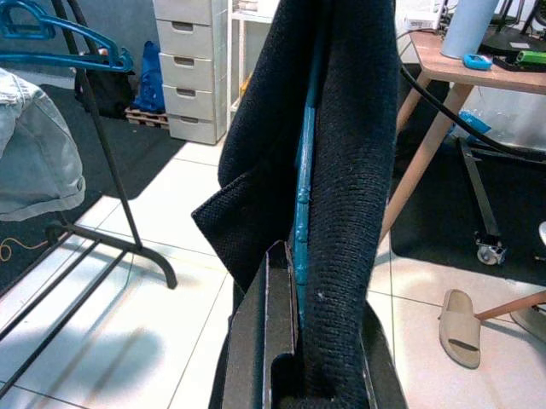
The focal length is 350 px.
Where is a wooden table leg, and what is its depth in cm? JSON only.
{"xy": [457, 95], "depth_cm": 79.2}
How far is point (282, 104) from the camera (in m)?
0.11
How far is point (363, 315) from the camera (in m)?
0.07
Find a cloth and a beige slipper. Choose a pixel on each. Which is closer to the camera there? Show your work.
Cloth: at (43, 181), depth ≈ 55.7 cm
Beige slipper: at (459, 325), depth ≈ 100.1 cm
Depths: 55.7 < 100.1
Closer: cloth
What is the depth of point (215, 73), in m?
1.52
